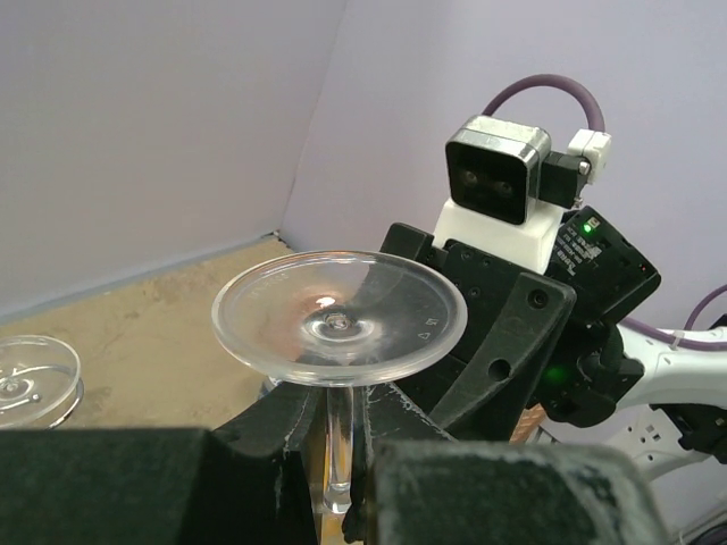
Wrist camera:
Prompt: the surface at column 494, row 285 further than 100 mm from cam
Return a boolean.
Response: true

Prompt: what depth is the surface at column 456, row 141 at
In millimetres, please. Number only.
Response: 196

Prompt: How much extra distance from the camera does the surface at column 191, row 68 have compared with the surface at column 562, row 497? In millimetres, please. Number only.
Response: 652

